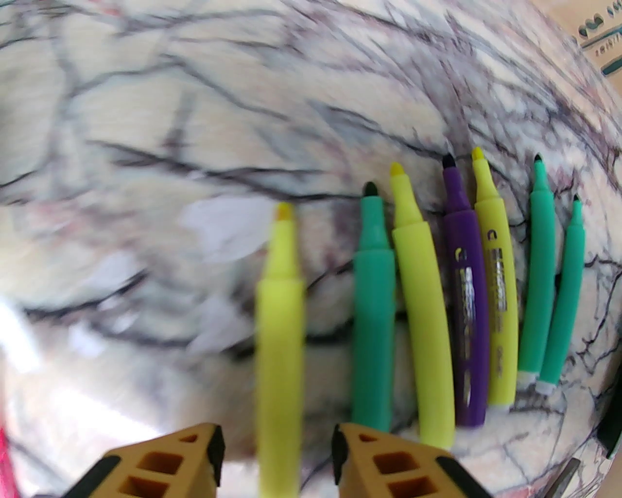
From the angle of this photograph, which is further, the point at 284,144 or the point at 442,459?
the point at 284,144

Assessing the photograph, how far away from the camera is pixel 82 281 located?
10.9 cm

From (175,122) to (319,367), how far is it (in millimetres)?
110

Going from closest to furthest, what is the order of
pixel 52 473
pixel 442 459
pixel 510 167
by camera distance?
pixel 442 459 < pixel 52 473 < pixel 510 167

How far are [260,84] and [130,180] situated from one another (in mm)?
66

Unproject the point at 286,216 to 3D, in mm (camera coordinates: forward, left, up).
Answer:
(111, -2, 12)

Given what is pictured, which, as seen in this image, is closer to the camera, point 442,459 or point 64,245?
point 442,459

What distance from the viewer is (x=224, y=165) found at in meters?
0.119

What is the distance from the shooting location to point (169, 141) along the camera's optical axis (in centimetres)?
11.8

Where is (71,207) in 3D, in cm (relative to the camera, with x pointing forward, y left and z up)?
(11.1, 8.5, 1.8)

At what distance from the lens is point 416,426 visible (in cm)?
11.5

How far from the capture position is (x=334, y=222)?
121mm

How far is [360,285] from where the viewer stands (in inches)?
4.37

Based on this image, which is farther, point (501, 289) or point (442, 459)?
point (501, 289)

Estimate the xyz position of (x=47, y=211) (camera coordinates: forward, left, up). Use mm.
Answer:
(110, 98, 17)

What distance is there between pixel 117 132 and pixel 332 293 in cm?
10.8

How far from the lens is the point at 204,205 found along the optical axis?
0.117 m

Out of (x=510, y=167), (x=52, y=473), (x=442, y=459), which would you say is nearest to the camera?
(x=442, y=459)

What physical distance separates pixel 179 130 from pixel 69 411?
126mm

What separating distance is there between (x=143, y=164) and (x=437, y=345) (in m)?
0.130

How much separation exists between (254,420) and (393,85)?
157 mm

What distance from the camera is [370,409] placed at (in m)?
0.102

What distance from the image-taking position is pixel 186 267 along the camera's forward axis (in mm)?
114
